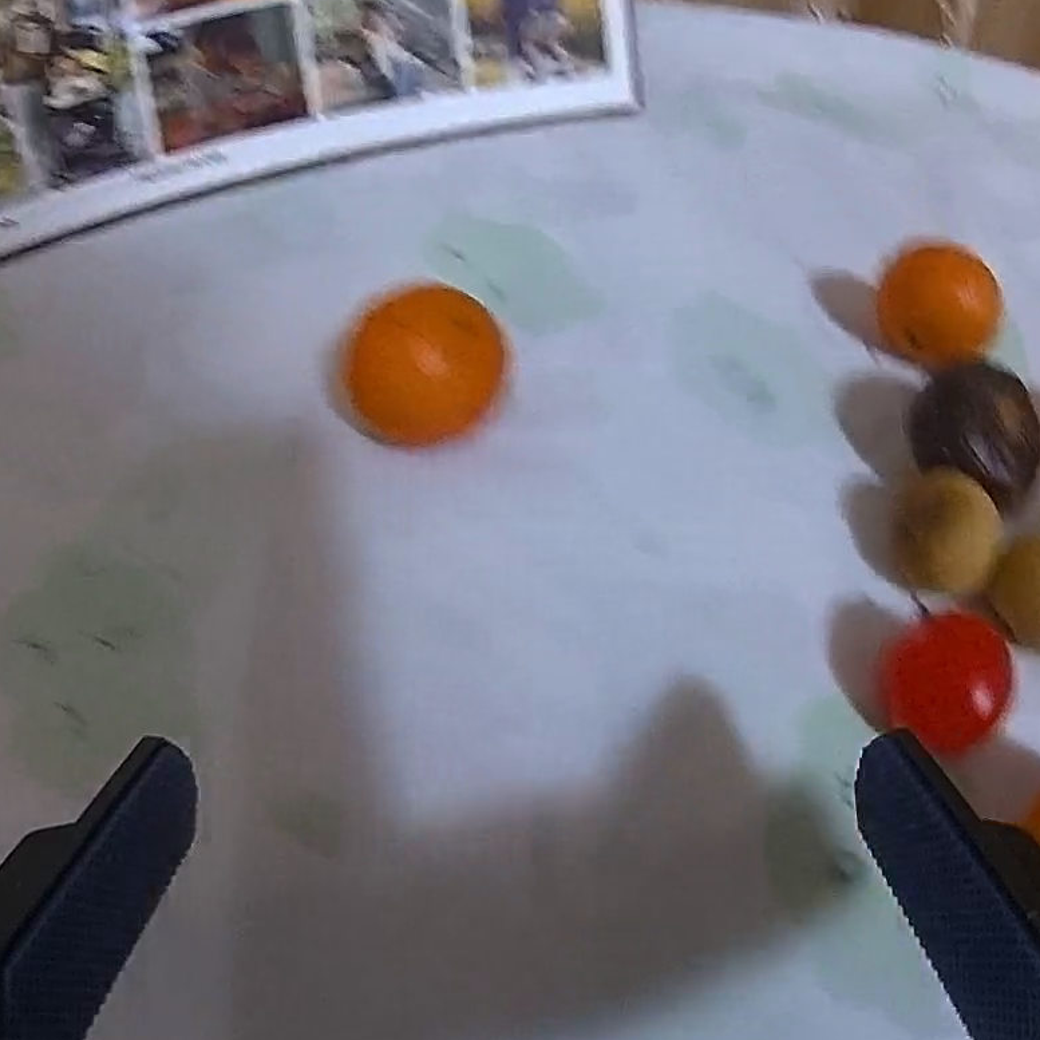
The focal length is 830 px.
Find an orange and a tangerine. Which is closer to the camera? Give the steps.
Orange: at (424, 362), depth ≈ 17.6 cm
Tangerine: at (937, 301), depth ≈ 20.5 cm
Comparison: 17.6 < 20.5
Answer: orange
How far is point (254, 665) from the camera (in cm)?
15.4
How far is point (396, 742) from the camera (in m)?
0.145
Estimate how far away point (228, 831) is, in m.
0.130
